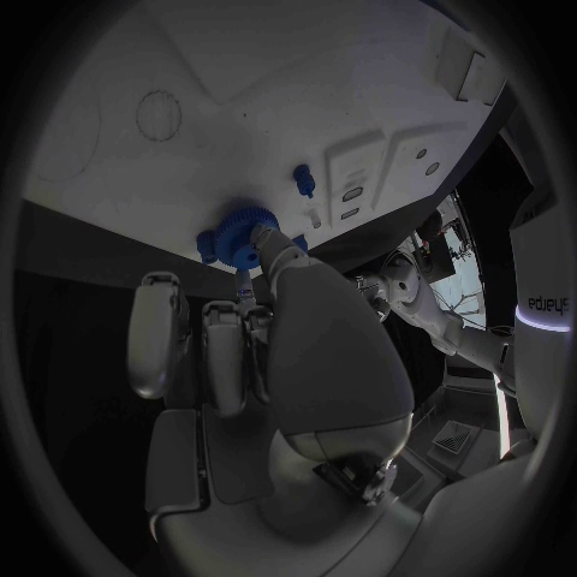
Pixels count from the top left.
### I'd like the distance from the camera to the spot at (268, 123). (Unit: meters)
0.074 m

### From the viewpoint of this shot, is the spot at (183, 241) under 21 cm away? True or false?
True

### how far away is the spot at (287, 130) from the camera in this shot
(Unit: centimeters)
8.2 cm

